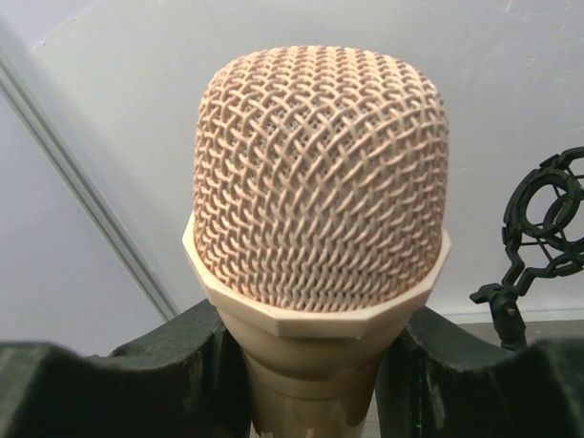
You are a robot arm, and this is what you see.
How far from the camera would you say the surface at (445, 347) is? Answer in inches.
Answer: approx. 2.9 in
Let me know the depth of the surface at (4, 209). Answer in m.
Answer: approx. 0.722 m
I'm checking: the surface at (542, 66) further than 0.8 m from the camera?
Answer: nope
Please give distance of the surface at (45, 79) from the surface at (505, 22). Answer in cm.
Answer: approx. 72.4 cm
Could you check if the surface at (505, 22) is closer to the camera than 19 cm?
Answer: nope
